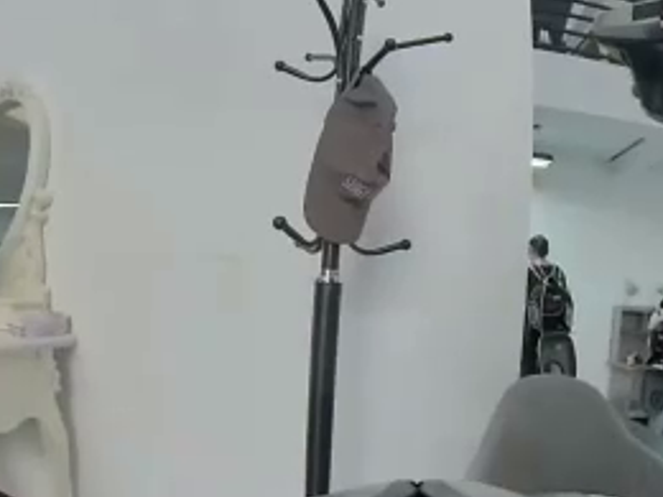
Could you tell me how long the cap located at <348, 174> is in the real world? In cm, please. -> Approx. 27.1 cm
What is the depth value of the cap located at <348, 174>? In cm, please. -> Approx. 57.6 cm
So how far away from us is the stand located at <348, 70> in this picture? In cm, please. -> Approx. 64.7 cm
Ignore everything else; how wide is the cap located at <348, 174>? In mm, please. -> Approx. 121 mm
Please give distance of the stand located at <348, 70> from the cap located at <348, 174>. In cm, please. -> Approx. 23.3 cm
